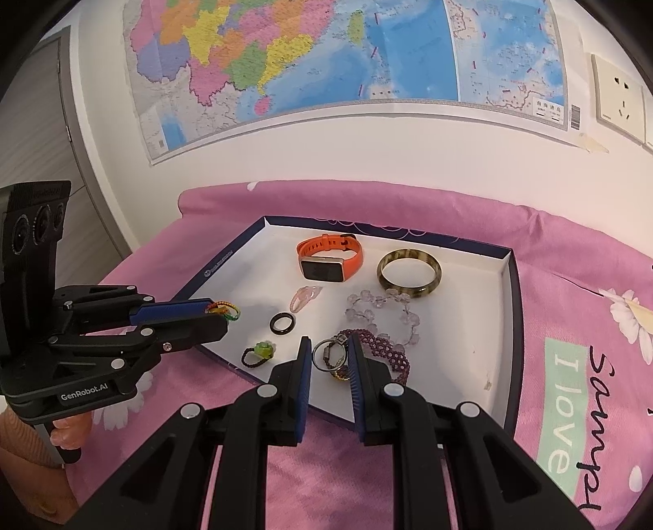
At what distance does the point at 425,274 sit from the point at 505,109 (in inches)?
8.36

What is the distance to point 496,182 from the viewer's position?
0.754ft

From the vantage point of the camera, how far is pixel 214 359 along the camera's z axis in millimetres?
189

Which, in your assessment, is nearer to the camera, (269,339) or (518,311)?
(518,311)

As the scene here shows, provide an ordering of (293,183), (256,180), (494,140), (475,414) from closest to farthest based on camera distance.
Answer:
(475,414) → (494,140) → (293,183) → (256,180)

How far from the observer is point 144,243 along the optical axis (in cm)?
104.3

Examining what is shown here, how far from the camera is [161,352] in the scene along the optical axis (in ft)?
0.350

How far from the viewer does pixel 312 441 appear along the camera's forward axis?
5.40 inches

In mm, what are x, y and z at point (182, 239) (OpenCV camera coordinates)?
(-269, -80, 402)

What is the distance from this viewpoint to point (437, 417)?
69mm

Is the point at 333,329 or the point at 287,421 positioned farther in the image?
the point at 333,329

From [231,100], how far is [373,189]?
0.289m

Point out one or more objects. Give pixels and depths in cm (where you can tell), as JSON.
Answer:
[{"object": "pink pendant", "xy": [306, 298], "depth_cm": 22.7}, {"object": "pink bedspread", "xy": [571, 367]}, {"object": "brown bangle", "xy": [409, 272]}, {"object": "coloured cord", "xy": [223, 311]}, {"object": "orange smartwatch", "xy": [329, 261], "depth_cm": 22.8}, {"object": "navy-rimmed white tray", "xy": [510, 310], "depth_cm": 16.1}]

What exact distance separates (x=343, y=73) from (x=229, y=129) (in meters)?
0.239

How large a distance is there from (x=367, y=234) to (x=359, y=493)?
0.235 metres

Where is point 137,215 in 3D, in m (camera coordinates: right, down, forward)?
(-0.878, -0.306, 0.876)

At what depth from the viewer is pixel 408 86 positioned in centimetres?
20.8

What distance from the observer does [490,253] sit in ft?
0.664
